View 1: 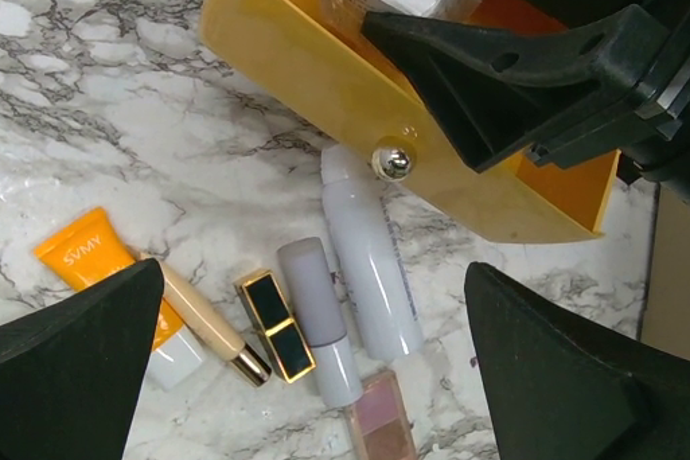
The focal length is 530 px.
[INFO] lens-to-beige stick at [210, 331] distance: 0.336 meters
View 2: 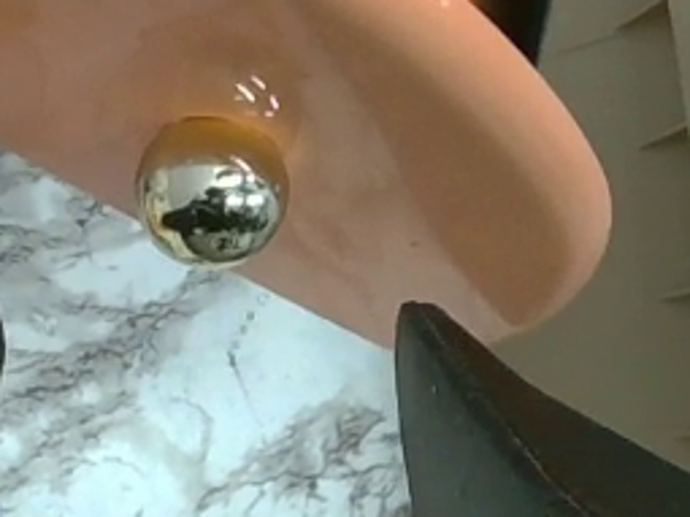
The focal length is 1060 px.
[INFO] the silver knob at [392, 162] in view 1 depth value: 0.259 meters
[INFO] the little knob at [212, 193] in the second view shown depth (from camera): 0.152 meters
